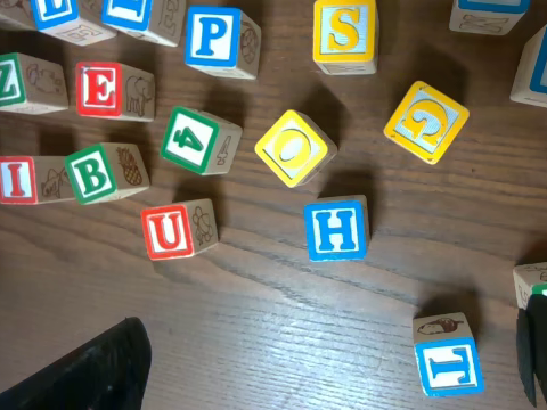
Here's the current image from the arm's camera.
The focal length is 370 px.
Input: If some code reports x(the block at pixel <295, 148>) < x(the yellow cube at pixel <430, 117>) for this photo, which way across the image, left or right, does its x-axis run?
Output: Right.
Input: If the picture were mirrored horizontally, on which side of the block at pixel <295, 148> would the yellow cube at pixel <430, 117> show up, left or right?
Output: Left.
